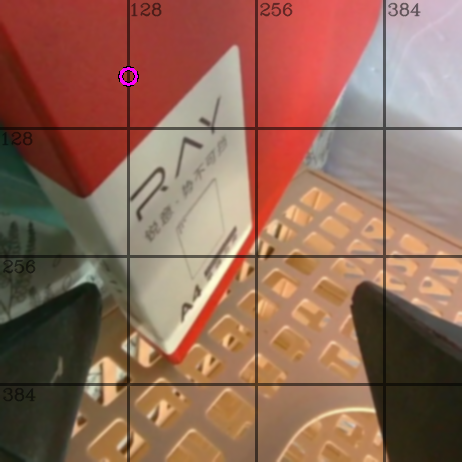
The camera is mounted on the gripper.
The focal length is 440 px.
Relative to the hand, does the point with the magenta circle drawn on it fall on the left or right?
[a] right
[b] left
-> b
